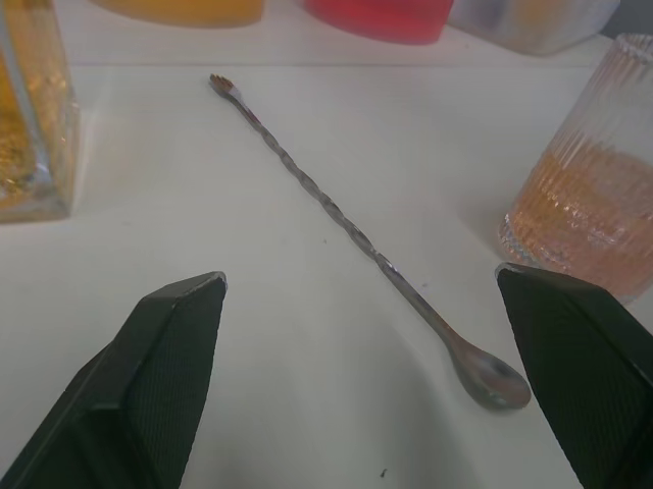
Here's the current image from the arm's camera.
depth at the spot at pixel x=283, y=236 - 18cm
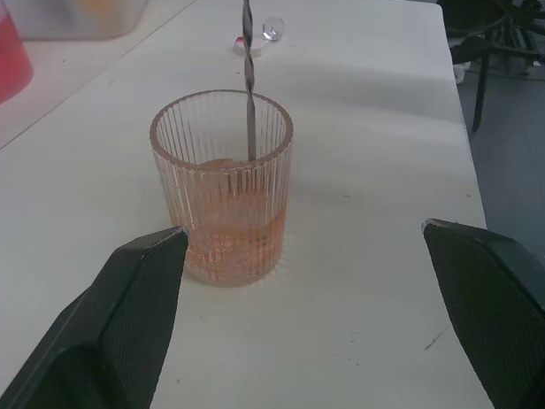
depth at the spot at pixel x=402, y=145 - 32cm
